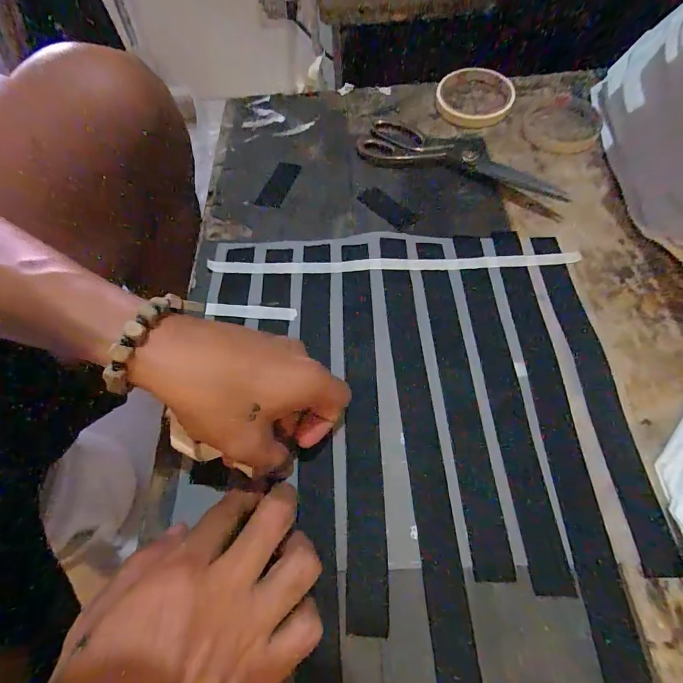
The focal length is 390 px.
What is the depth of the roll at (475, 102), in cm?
45.5
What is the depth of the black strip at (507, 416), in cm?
30.8
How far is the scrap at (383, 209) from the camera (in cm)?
39.6
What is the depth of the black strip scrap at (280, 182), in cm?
41.7
